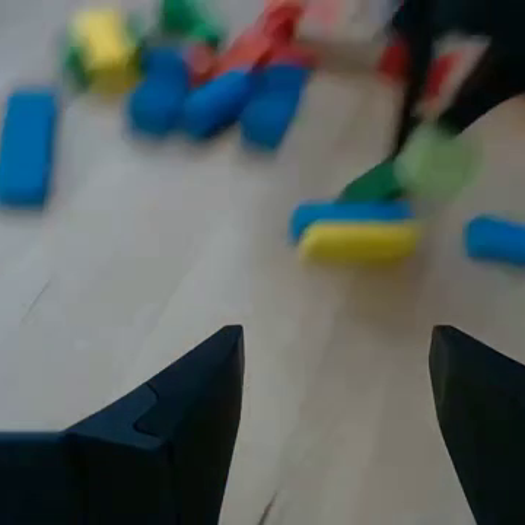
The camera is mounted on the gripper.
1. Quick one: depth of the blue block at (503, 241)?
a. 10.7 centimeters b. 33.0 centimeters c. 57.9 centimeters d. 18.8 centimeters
b. 33.0 centimeters
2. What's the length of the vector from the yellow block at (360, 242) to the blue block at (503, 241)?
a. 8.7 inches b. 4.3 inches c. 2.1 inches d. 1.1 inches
b. 4.3 inches
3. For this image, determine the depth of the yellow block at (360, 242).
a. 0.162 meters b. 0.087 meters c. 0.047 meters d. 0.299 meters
d. 0.299 meters
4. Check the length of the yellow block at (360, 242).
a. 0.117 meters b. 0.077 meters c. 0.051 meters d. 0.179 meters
b. 0.077 meters
